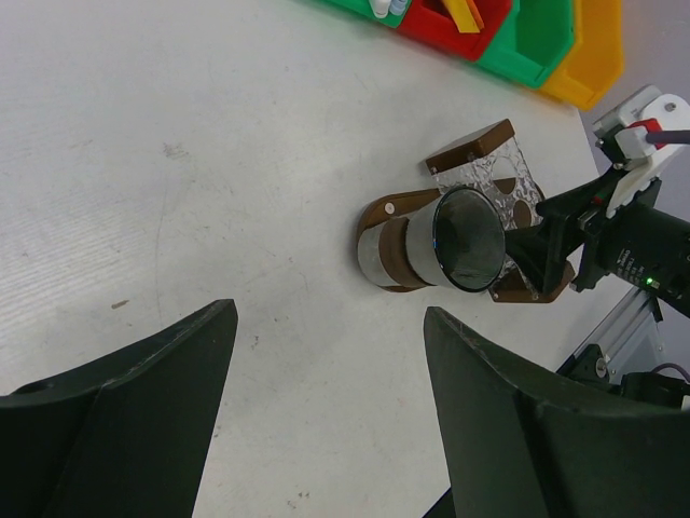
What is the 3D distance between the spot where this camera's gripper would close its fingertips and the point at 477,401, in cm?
6.8

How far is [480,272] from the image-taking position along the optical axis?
35.2cm

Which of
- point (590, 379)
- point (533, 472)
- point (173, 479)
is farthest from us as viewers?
point (590, 379)

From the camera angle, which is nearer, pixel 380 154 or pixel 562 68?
pixel 380 154

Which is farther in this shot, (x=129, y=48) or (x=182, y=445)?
(x=129, y=48)

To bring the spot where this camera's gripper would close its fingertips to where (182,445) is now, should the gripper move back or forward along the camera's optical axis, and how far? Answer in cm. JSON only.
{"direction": "back", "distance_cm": 4.5}

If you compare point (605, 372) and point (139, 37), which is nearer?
point (139, 37)

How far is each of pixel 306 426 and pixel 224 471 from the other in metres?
0.08

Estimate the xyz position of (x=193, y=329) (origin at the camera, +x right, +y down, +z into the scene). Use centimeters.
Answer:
(-4.0, 1.8, 11.3)

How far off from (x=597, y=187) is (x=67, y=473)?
1.145 feet

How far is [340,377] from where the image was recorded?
41.4cm

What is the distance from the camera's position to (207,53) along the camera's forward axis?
1.205ft

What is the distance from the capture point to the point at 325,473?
399 millimetres

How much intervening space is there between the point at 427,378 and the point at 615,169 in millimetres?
276

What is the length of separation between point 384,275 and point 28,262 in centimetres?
26.9

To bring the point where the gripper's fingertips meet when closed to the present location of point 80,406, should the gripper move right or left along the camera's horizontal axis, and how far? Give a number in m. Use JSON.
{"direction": "left", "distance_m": 0.035}

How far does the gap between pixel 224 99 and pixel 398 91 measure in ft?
0.67

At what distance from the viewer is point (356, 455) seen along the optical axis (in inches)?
16.44

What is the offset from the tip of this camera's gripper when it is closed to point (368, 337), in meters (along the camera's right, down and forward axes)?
(0.031, 0.058, 0.285)

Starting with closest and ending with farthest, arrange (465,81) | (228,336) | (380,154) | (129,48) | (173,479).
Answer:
1. (173,479)
2. (228,336)
3. (129,48)
4. (380,154)
5. (465,81)

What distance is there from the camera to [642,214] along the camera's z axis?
0.31m

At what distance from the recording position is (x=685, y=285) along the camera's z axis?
0.28 metres

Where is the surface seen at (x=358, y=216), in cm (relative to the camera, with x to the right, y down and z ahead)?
(1.6, -4.9, 43.8)

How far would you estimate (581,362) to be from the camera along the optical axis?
0.62 m

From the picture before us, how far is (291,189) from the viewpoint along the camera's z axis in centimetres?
40.1

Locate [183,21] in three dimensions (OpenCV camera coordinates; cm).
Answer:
(-13.6, -20.7, 35.8)

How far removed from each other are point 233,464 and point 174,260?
0.18 meters
